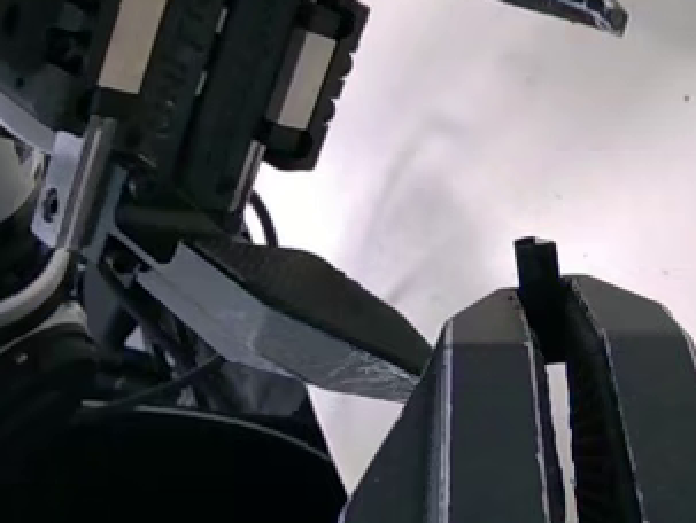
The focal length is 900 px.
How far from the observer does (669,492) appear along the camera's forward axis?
0.06m

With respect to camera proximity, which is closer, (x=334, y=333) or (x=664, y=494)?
(x=664, y=494)

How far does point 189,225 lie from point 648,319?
96mm

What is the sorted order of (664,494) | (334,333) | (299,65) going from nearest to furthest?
(664,494)
(334,333)
(299,65)

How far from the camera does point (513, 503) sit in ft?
0.20

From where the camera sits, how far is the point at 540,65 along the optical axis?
364 millimetres

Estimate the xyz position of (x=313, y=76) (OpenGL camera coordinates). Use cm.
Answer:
(-0.6, 3.5, -17.1)

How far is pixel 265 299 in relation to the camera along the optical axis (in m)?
0.14

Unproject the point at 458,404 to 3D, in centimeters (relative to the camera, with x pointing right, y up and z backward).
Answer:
(0.9, -1.1, -7.1)

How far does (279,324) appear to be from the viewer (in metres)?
0.14

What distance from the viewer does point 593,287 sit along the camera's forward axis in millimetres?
94

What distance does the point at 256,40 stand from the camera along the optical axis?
6.34 inches

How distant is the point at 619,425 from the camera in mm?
68

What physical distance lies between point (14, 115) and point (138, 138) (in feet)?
0.08

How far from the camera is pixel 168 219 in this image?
0.16 metres

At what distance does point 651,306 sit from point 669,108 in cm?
23.2

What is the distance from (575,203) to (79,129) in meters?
0.21

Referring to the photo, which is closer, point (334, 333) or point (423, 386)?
point (423, 386)

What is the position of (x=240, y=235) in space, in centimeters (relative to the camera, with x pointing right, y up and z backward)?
(-2.1, 0.5, -17.8)

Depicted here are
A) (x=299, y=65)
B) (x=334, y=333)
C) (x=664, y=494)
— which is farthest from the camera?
(x=299, y=65)

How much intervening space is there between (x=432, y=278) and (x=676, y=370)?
0.30m

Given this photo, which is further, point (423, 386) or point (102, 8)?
point (102, 8)
